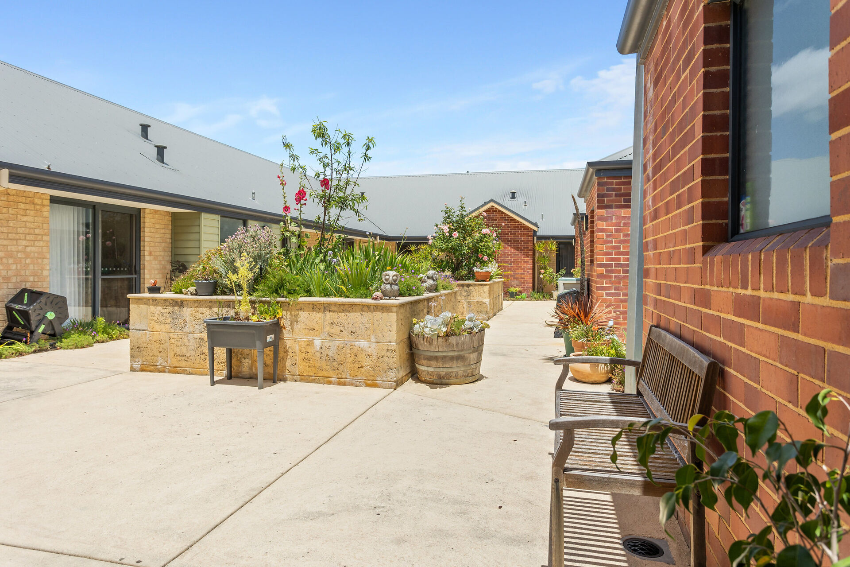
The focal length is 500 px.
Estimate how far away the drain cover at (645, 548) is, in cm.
261.5
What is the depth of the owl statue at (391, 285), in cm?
638.7
